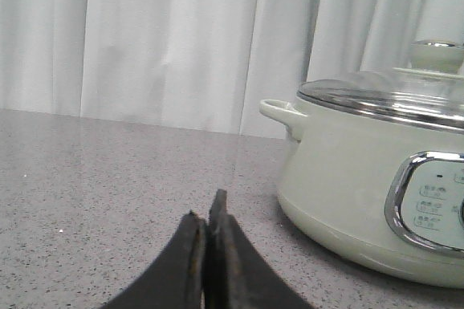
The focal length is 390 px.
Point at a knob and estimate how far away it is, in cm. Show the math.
Pixel: (437, 54)
Opposite edges: (435, 70), (439, 42)
Span in the image = √((439 - 435)² + (70 - 42)²) = 28 px
True span ≈ 2.5 cm
Depth = focal length × true span / span in the image = 390 × 2.5 / 28 = 34.8 cm
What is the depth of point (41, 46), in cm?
74.3
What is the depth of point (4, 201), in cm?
39.5
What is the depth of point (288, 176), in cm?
37.7
